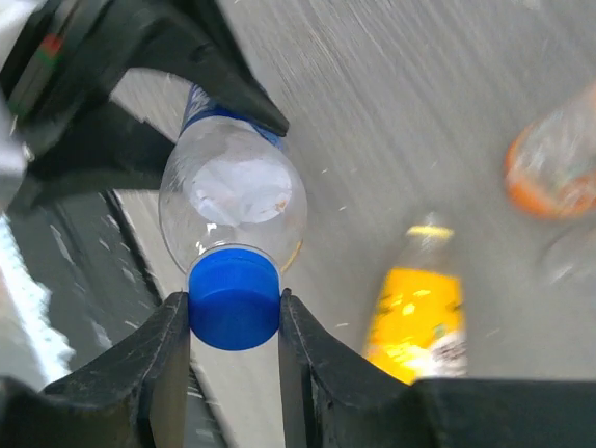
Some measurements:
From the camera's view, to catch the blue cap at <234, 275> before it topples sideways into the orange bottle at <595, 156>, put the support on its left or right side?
Right.
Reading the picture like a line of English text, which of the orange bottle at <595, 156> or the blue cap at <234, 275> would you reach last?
The orange bottle.
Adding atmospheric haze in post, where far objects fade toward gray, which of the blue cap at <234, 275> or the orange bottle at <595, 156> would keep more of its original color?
The blue cap.
